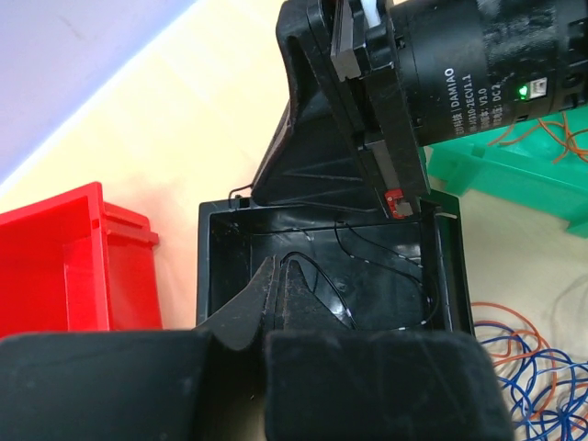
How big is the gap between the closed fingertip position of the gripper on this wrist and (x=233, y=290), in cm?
14.2

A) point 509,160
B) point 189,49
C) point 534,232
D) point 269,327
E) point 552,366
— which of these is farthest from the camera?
point 189,49

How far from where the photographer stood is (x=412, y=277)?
280mm

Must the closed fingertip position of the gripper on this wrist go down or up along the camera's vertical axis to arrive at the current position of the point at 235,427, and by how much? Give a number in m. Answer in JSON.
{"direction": "down", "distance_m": 0.017}

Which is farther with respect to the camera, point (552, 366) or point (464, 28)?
point (552, 366)

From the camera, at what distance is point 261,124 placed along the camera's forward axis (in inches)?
13.35

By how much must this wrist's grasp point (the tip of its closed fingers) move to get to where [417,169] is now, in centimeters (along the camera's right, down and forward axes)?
(5.4, -3.8, -0.8)

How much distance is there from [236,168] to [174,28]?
0.606 ft

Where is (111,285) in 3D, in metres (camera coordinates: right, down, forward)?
(-0.135, 0.044, 0.261)

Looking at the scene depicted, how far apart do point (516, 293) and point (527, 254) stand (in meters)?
0.031

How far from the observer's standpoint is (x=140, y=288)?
298mm

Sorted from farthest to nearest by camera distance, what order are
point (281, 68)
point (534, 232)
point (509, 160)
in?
point (281, 68), point (534, 232), point (509, 160)

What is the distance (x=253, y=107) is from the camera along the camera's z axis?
34.5cm

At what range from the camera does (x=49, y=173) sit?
38.6 centimetres

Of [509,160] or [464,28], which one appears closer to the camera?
[464,28]

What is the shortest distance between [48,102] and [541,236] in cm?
47.2

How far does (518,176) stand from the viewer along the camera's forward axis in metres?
0.220

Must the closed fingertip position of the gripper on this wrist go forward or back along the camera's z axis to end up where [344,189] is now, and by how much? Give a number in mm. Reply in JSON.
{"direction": "forward", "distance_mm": 44}

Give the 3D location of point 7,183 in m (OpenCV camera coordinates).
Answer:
(-0.324, -0.047, 0.398)

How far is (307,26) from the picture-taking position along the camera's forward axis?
0.112 m

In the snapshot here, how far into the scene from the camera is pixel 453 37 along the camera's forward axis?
0.118 m

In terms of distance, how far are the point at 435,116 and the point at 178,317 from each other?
0.273 meters

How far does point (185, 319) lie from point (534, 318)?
0.278 meters

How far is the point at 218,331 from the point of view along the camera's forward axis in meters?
0.075

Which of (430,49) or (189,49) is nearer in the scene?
(430,49)

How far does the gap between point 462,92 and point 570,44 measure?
0.103 ft

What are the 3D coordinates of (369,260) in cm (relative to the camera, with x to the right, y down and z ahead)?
(5.9, 2.8, 29.0)
